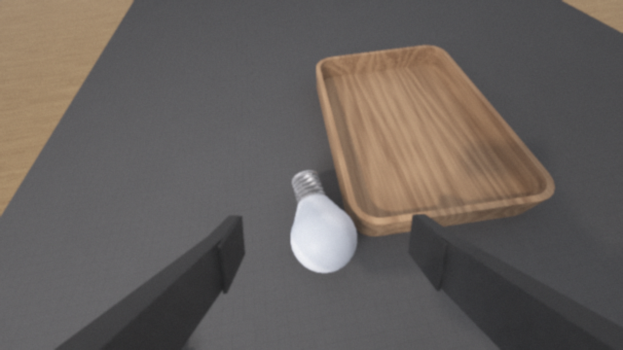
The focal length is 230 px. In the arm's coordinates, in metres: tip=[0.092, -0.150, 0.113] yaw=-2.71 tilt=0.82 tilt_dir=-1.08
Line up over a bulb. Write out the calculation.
Bulb: at (320, 227)
Spot straight below the gripper: (327, 250)
Offset right in the image ≈ -0.003 m
Offset up in the image ≈ 0.015 m
Image right, in the arm's axes = (cos(yaw), sin(yaw)) = (cos(-2.71), sin(-2.71)) = (-0.908, -0.418)
Image up, in the arm's axes = (-sin(yaw), cos(yaw)) = (0.418, -0.908)
Move = offset right · image right + offset up · image up = -0.003 · (-0.908, -0.418) + 0.015 · (0.418, -0.908) = (0.009, -0.012) m
Goal = tip + move = (0.092, -0.150) + (0.009, -0.012) = (0.101, -0.162) m
Distance to move = √(0.009² + (-0.012)²) = 0.015 m
Lined up before the move (within 0.02 m)? 0.015 < 0.02, so yes
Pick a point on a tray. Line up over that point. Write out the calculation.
Tray: at (421, 143)
Spot straight below the gripper: (327, 250)
Offset right in the image ≈ 0.110 m
Offset up in the image ≈ 0.124 m
Image right, in the arm's axes = (cos(yaw), sin(yaw)) = (cos(-2.71), sin(-2.71)) = (-0.908, -0.418)
Image up, in the arm's axes = (-sin(yaw), cos(yaw)) = (0.418, -0.908)
Move = offset right · image right + offset up · image up = 0.110 · (-0.908, -0.418) + 0.124 · (0.418, -0.908) = (-0.048, -0.159) m
Goal = tip + move = (0.092, -0.150) + (-0.048, -0.159) = (0.044, -0.309) m
Distance to move = √((-0.048)² + (-0.159)²) = 0.166 m
Lined up before the move (within 0.02 m)? 0.166 ≥ 0.02, so no
